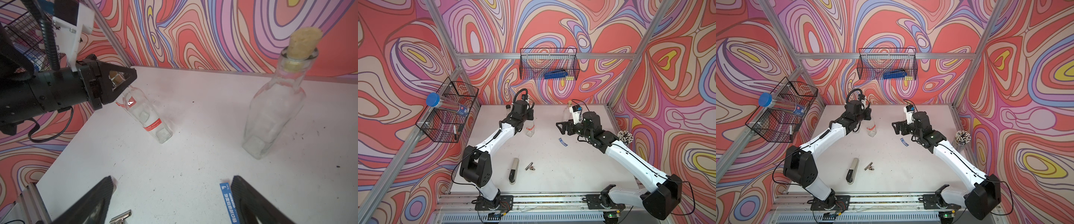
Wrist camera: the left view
the blue label strip @ (228, 201) left-right relation to gripper:
Right
lateral move to align with the red label @ (153, 124):
6 cm left
required vertical fingertip shift to the blue label strip @ (228, 201), wrist frame:
22 cm down
